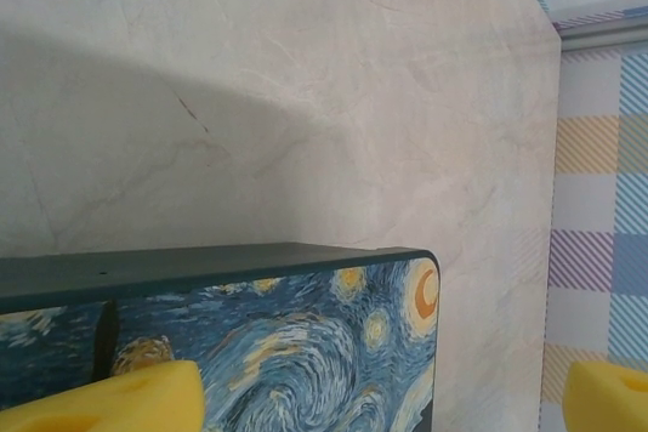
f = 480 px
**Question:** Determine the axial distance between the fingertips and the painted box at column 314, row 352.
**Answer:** approx. 1.5 in

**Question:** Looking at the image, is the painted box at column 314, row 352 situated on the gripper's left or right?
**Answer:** left

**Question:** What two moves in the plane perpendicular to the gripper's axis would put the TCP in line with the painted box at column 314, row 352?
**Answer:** left: 0.8 in, down: 1.0 in

